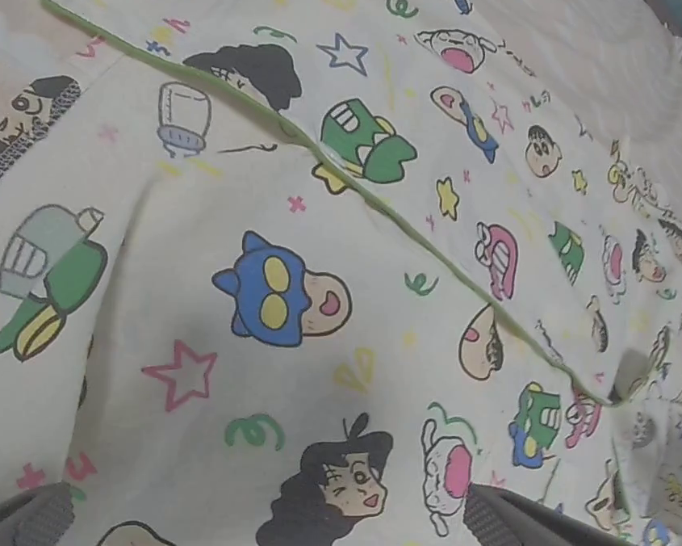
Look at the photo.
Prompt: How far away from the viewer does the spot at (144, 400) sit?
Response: ~4.8 inches.

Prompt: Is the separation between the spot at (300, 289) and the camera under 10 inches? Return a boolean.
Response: True

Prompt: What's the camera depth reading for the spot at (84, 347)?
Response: ~4.4 inches.

